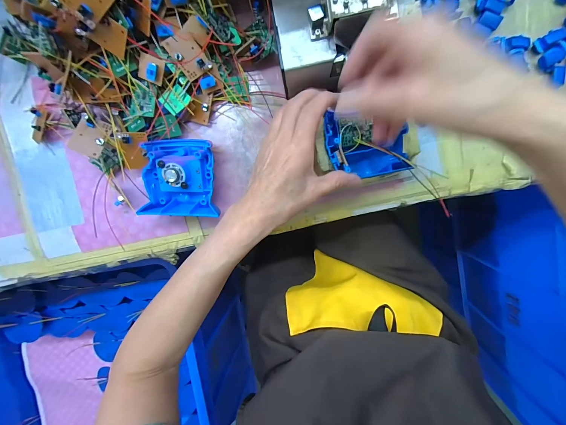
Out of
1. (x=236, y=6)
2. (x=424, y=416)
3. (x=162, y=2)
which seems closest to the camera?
(x=424, y=416)

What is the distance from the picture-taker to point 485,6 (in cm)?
26.8

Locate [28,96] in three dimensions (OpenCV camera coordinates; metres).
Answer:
(-0.323, -0.147, 0.317)

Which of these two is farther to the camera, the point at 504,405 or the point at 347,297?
the point at 504,405

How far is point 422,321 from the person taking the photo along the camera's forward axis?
0.34 m

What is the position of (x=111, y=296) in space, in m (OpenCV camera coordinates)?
(-0.320, 0.156, 0.466)

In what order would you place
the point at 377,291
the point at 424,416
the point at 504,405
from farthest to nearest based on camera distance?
the point at 504,405 → the point at 377,291 → the point at 424,416

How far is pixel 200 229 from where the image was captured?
328 mm

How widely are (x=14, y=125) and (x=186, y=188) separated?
258 millimetres

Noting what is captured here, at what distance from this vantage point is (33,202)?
0.32 m

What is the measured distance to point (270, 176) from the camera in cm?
23.8

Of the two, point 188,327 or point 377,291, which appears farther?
point 377,291

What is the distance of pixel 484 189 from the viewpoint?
11.87 inches

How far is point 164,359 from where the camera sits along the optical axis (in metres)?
0.25

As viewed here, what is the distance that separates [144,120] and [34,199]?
19.1cm

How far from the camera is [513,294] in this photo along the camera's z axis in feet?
1.61

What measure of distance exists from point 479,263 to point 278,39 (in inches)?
25.48

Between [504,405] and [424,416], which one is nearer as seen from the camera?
[424,416]

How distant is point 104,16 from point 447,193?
1.338 feet

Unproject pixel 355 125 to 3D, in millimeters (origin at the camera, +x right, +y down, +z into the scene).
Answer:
(78, -92, 267)

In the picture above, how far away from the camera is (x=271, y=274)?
48.3 cm

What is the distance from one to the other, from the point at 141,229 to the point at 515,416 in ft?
2.77

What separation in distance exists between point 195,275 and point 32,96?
1.047 feet
